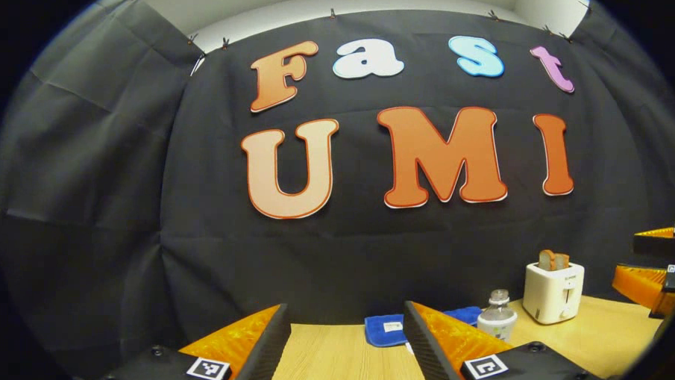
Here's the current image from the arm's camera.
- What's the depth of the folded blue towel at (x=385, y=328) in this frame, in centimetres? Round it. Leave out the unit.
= 56
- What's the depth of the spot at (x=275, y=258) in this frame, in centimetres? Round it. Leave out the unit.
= 69
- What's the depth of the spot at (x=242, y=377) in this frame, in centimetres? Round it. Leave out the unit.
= 6
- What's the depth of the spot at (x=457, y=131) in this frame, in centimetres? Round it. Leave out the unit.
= 62
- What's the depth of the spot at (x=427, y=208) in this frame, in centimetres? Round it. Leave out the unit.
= 63
